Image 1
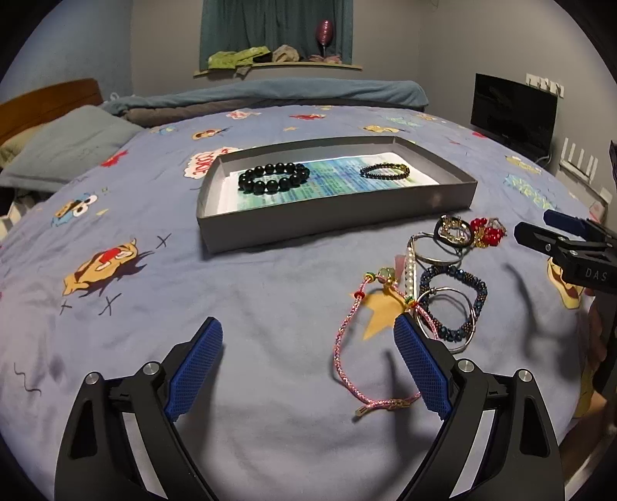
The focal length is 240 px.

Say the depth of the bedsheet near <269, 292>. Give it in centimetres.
about 15.1 cm

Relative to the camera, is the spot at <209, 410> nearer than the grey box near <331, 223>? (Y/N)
Y

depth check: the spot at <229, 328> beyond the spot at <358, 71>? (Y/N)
N

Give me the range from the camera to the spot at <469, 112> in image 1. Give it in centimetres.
about 132.2 cm

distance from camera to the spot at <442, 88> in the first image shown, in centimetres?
about 154.5 cm

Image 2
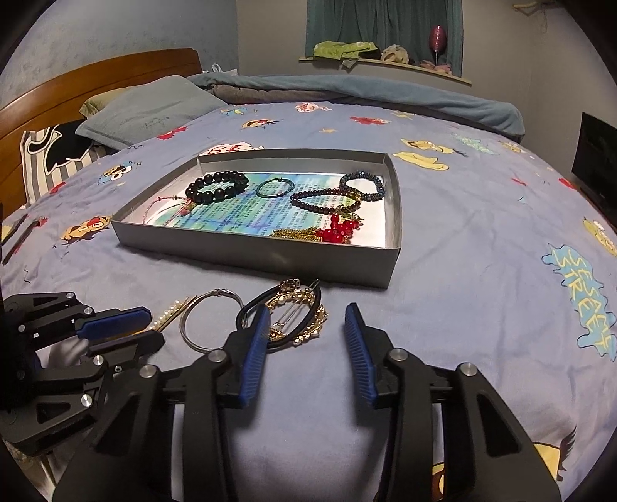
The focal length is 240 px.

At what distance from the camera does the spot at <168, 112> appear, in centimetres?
about 73.4 cm

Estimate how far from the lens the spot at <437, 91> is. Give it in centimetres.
about 80.6 cm

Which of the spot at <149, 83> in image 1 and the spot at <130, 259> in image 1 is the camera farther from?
the spot at <149, 83> in image 1

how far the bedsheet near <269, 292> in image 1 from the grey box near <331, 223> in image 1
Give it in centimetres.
about 8.3 cm

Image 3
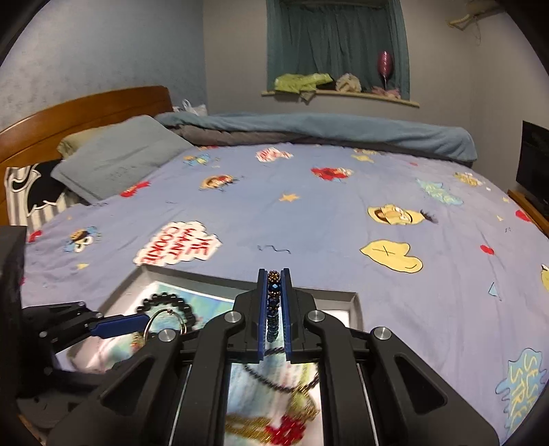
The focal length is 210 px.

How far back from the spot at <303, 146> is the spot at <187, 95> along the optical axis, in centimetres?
about 74.3 cm

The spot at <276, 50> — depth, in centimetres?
about 163.1 cm

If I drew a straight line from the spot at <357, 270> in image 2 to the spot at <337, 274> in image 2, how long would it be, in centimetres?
about 1.3 cm

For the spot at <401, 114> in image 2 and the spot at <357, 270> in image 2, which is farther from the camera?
the spot at <401, 114> in image 2

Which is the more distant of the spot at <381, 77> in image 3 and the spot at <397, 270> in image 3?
the spot at <381, 77> in image 3

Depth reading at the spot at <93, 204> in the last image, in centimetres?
about 51.9 cm

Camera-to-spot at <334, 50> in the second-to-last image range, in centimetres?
about 152.8 cm

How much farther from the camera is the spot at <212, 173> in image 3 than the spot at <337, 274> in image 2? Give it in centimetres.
52.9 cm

